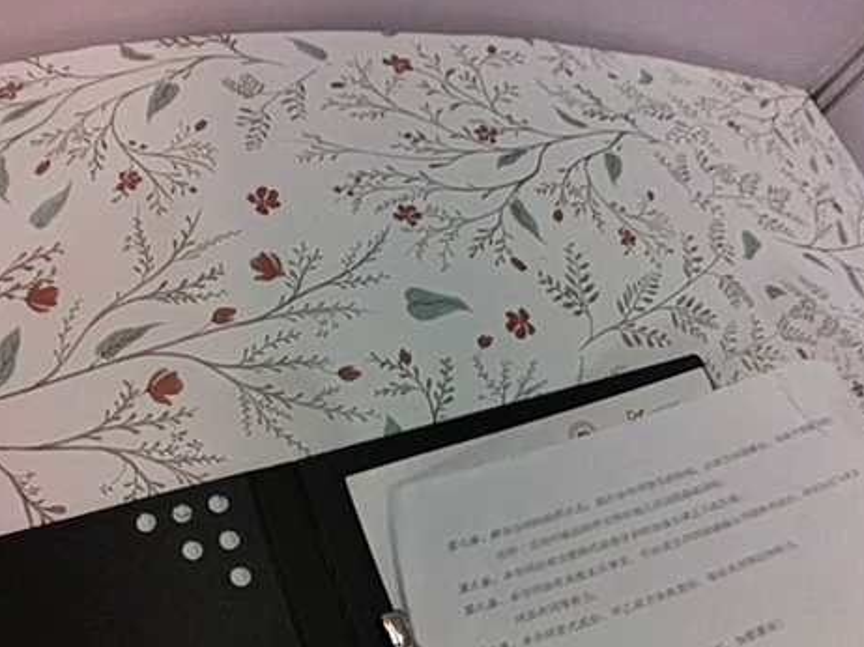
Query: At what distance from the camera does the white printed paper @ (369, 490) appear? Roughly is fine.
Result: 10 inches.
